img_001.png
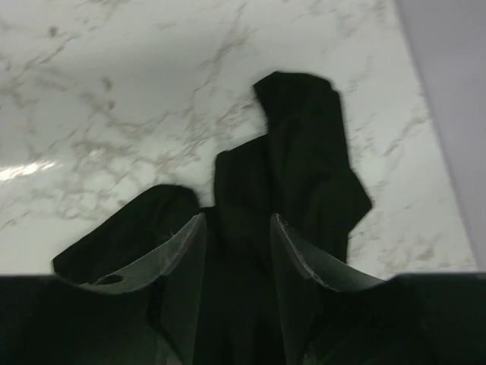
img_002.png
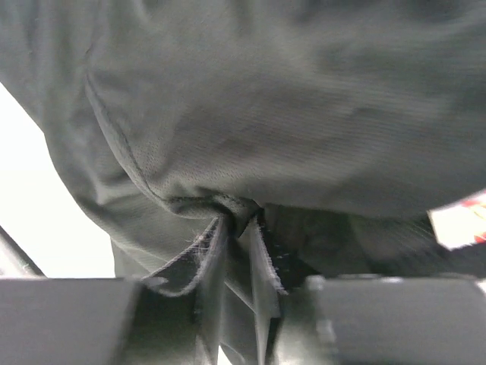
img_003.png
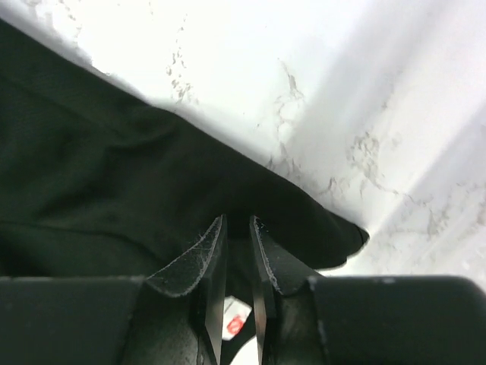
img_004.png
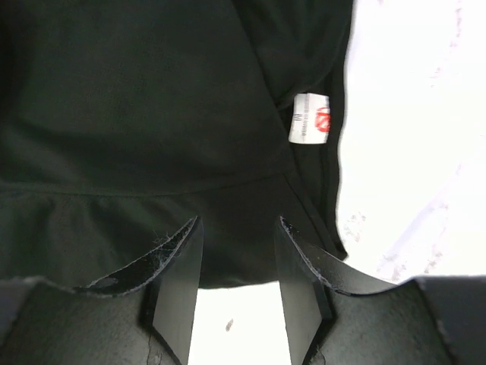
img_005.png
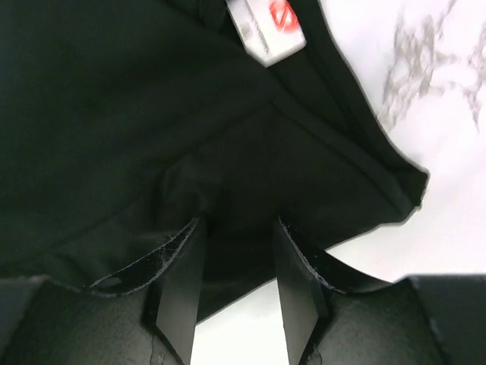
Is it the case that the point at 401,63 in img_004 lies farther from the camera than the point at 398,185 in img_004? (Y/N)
N.

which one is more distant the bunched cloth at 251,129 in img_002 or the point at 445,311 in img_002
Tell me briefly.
The bunched cloth at 251,129 in img_002 is the farther one.

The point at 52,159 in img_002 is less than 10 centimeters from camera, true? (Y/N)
N.

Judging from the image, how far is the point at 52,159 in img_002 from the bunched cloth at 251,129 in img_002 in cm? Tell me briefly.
14.7 centimeters or so.

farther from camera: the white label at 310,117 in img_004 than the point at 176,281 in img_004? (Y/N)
Y.

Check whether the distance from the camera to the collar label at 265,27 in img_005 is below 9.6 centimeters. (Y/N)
N.

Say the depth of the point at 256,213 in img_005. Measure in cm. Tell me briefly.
It's roughly 14.9 centimeters from the lens.

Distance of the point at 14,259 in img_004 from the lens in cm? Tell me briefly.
About 17.4 centimeters from the camera.

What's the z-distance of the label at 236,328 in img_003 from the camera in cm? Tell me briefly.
The label at 236,328 in img_003 sits about 19.7 centimeters away.

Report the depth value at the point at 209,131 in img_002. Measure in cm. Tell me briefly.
13.0 centimeters or so.

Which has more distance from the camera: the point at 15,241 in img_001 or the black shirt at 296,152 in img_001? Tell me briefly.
The black shirt at 296,152 in img_001, by depth.

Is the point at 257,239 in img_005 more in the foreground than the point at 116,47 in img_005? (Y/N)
N.

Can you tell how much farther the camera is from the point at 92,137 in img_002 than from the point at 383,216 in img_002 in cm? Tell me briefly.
The point at 92,137 in img_002 is farther by 6.7 centimeters.

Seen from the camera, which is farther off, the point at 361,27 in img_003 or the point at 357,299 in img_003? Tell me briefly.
The point at 361,27 in img_003 is more distant.

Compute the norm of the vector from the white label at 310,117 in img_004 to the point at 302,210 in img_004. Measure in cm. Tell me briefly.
Best guess: 6.3 centimeters.

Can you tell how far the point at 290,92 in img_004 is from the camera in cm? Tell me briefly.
That's 17.6 centimeters.

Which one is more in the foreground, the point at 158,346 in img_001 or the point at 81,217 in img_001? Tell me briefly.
The point at 158,346 in img_001 is closer.

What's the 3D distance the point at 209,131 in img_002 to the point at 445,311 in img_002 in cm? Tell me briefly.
That's roughly 11.0 centimeters.

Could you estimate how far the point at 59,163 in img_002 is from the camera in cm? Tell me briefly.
Looks like 19.2 centimeters.

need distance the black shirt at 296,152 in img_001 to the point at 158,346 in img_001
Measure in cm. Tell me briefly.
I'd say 26.5 centimeters.

